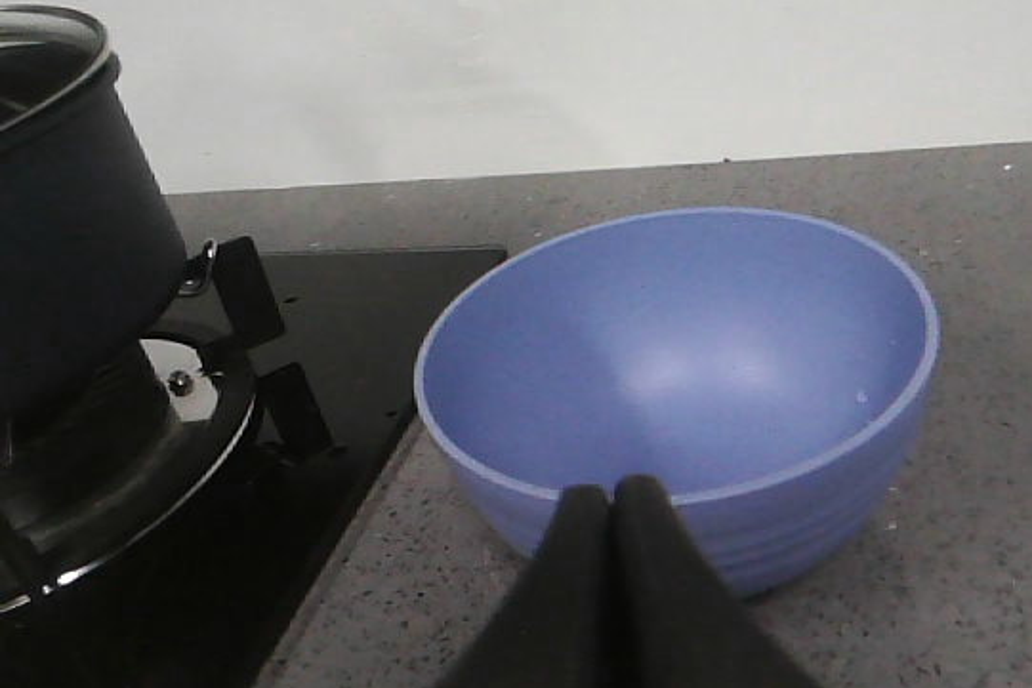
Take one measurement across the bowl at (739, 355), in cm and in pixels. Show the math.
True span ≈ 14.2 cm
Edge pixels: (426, 340), (916, 431)
Apparent span = sqrt((916 - 426)^2 + (431 - 340)^2) = 498 px
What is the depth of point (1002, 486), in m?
0.29
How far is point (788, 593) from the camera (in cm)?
27.1
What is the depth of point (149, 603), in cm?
30.2
